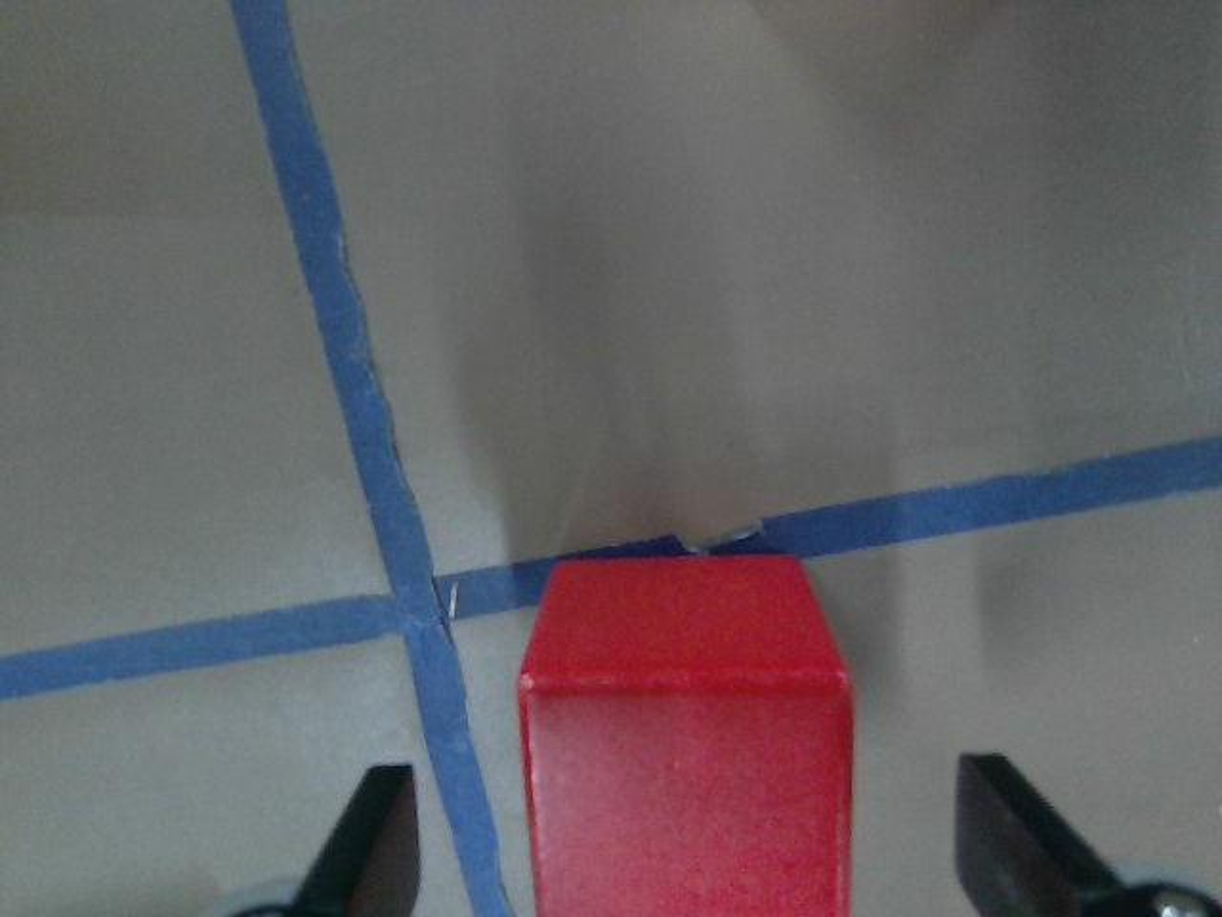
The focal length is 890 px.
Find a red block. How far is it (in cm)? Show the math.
Position in the image: (684, 692)
Endpoints: (524, 736), (850, 736)
Apparent span = 850 - 524 = 326 px
Actual span ~ 4.8 cm
Distance = focal length * actual span / apparent span = 890 * 4.8 / 326 = 13.1 cm
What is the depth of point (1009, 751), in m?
0.182
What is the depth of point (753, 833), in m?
0.134
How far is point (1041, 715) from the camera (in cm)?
18.0
